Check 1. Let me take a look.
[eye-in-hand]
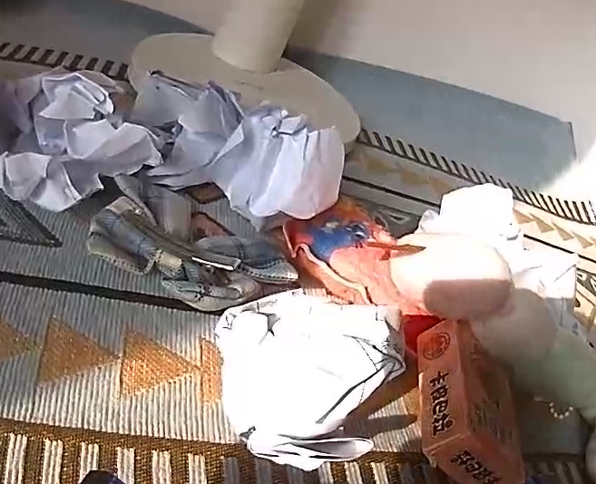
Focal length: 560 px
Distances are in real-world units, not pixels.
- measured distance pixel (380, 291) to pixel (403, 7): 0.31 m
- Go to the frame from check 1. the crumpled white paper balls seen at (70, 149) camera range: 0.20 m
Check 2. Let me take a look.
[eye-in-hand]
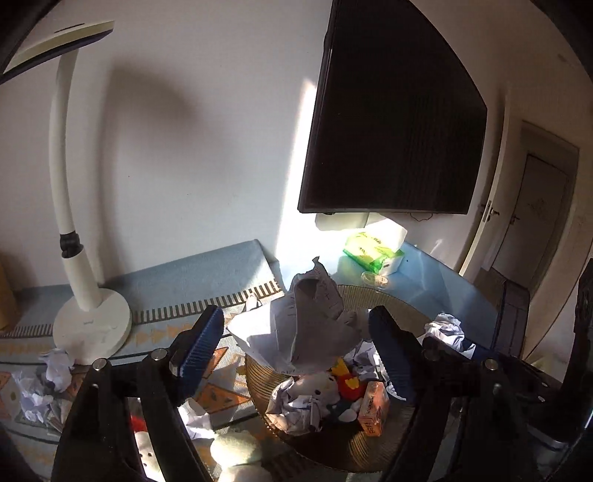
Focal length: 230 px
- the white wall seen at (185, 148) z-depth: 0.30 m
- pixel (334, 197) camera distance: 0.37 m
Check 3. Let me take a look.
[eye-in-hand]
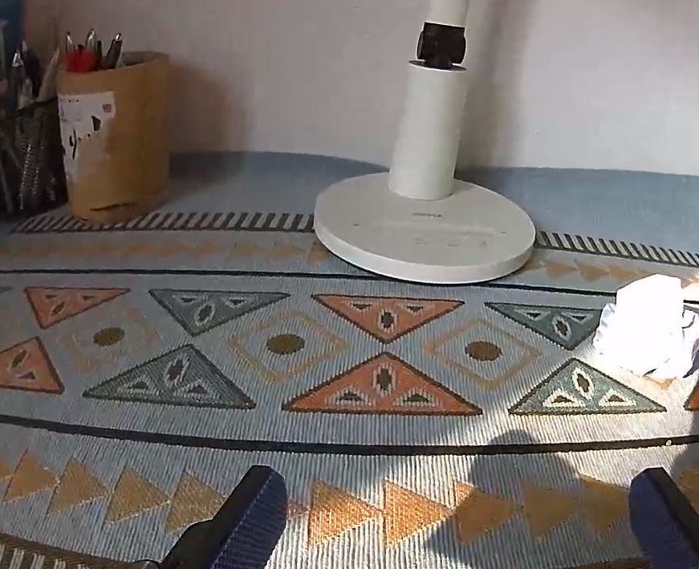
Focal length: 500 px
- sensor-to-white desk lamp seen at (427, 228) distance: 0.32 m
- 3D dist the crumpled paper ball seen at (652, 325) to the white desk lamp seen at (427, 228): 0.16 m
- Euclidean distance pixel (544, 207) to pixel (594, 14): 0.18 m
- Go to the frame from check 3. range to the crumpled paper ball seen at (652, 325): 0.20 m
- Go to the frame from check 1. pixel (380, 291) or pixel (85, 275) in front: pixel (85, 275)
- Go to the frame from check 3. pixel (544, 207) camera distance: 0.40 m
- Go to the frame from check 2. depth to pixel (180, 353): 0.07 m
